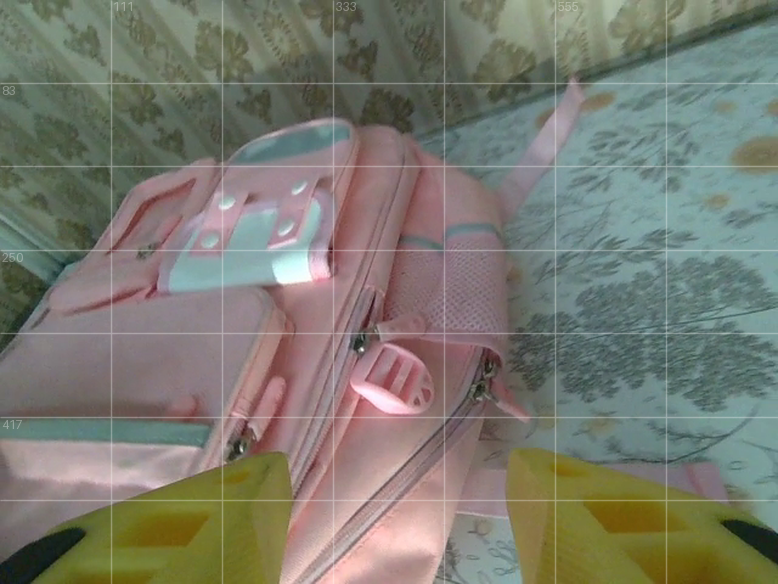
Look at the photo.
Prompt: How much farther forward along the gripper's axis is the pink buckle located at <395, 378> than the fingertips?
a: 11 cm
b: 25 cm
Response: a: 11 cm

